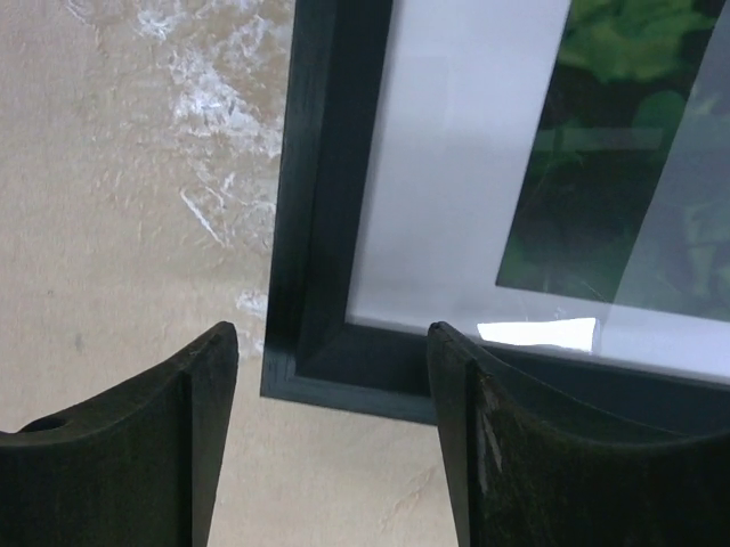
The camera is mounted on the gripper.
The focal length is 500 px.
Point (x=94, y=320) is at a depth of 18.2 cm.
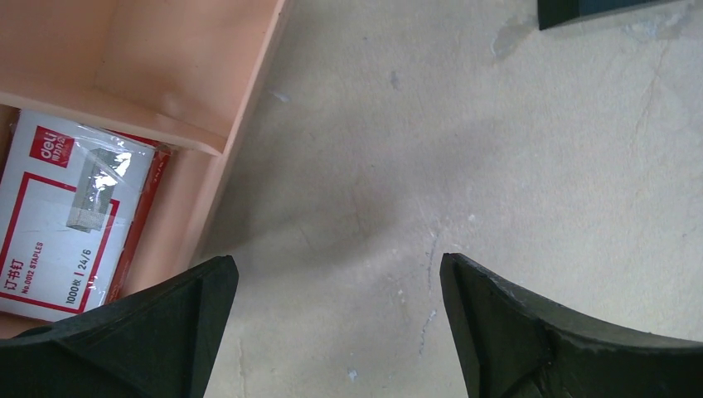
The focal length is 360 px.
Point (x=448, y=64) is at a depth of 17.0 cm.
